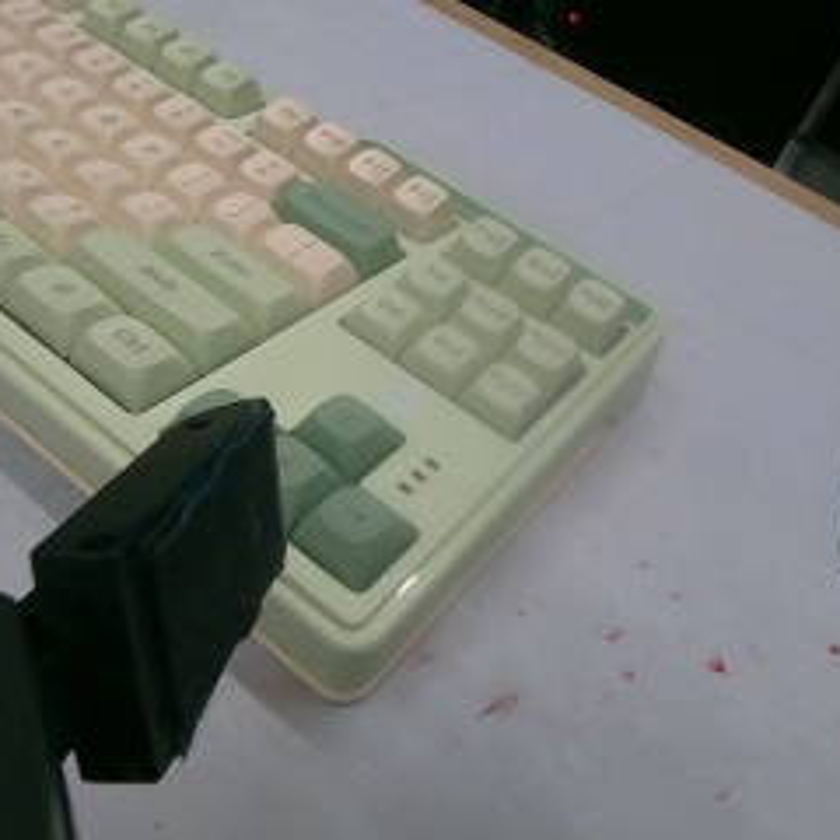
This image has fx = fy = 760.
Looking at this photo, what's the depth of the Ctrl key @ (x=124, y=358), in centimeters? 16.6 centimeters
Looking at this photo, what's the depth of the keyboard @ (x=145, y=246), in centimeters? 20.0 centimeters
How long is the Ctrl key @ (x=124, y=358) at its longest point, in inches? 0.9 inches
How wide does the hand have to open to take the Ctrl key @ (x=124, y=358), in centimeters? 1.5 centimeters
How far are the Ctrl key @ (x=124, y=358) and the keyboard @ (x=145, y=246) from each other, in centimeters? 4.9 centimeters
